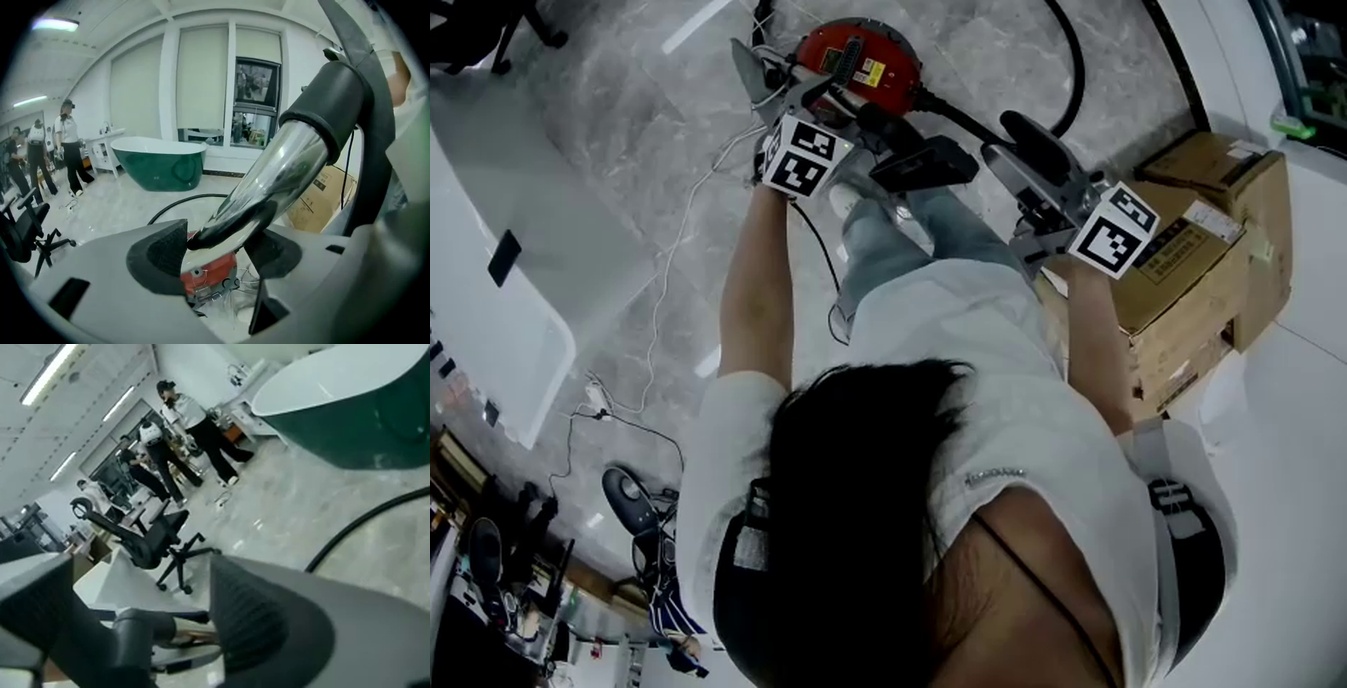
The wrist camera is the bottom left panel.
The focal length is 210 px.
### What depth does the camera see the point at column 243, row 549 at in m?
1.62

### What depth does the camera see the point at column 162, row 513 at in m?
1.52

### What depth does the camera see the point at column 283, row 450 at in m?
2.16

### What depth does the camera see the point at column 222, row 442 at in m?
2.51

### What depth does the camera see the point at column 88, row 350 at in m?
1.96

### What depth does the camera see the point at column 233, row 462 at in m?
3.02

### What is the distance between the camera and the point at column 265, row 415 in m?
1.30

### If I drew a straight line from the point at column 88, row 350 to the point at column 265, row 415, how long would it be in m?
2.80

